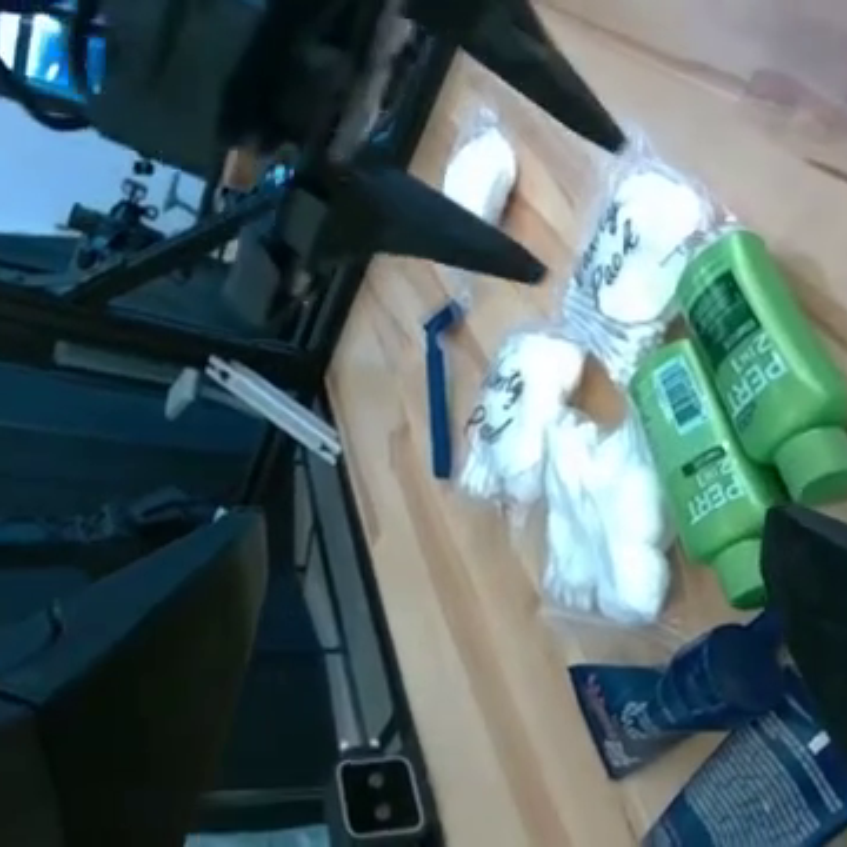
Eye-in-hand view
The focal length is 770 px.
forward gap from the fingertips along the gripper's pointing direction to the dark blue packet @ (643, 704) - 0.114 m
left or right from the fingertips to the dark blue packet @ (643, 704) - right
